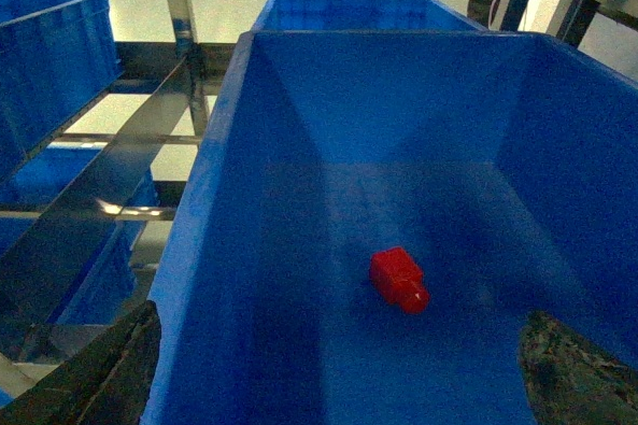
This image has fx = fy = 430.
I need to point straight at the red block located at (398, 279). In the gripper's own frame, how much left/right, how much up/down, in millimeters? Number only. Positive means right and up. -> [71, -157]
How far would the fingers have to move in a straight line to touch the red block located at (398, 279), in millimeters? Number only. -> 279
